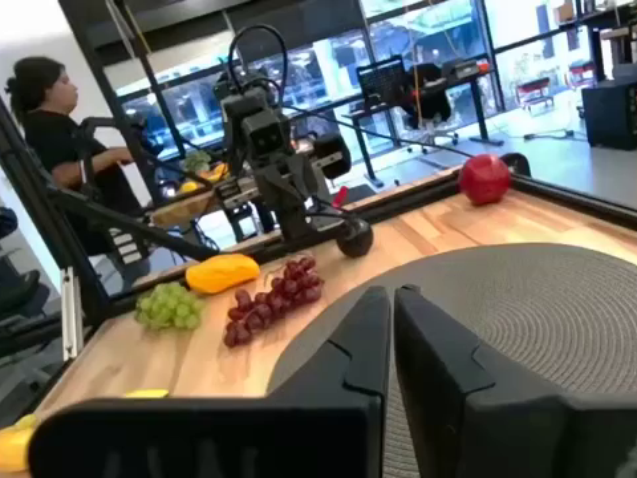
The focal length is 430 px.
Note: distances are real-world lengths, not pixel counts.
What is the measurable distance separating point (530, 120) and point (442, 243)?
424.4 cm

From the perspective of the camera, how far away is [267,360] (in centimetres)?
47.7

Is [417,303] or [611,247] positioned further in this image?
[611,247]

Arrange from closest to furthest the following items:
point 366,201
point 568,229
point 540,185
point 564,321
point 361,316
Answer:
1. point 361,316
2. point 564,321
3. point 568,229
4. point 540,185
5. point 366,201

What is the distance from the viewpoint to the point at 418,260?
1.886 feet

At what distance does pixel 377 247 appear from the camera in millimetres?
673

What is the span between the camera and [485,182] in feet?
2.177

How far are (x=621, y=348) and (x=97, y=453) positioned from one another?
38.1cm

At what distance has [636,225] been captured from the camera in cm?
45.7

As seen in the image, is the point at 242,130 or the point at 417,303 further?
the point at 242,130

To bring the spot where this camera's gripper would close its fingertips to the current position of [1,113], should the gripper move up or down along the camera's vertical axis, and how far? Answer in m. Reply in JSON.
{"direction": "up", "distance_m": 0.208}

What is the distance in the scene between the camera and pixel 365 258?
65.5 centimetres

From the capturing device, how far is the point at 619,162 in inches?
115.77

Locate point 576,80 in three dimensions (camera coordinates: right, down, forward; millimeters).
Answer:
(2506, -1542, 3966)

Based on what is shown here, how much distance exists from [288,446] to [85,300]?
0.851 meters

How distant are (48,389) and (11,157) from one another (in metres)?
0.359

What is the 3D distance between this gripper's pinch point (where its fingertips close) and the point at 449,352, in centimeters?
3.8

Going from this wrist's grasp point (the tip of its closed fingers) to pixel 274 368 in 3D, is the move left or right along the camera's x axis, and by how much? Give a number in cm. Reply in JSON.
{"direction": "left", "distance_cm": 6.6}

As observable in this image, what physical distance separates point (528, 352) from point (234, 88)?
48.0 centimetres

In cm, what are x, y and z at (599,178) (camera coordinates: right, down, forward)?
(192.5, -41.5, 279.2)

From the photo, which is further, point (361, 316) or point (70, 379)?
point (70, 379)

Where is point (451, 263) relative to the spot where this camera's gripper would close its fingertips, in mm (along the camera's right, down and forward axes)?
(149, 13, 429)

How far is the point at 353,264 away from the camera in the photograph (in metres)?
0.642

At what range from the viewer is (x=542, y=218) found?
567 mm

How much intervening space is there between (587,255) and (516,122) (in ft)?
13.996

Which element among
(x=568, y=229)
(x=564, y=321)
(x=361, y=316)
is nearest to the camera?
(x=361, y=316)

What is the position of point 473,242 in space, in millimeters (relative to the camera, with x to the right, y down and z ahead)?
(212, 5, 578)
